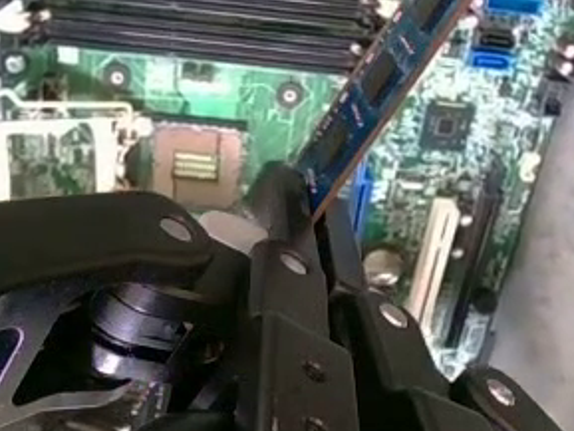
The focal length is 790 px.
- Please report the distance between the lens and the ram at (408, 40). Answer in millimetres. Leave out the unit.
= 144
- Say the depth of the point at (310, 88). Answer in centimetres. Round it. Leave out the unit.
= 35
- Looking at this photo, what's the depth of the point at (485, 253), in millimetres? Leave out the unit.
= 389
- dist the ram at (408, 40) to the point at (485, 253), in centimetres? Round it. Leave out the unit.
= 26
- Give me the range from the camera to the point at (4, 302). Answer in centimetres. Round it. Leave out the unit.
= 8
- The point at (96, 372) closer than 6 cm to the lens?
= no
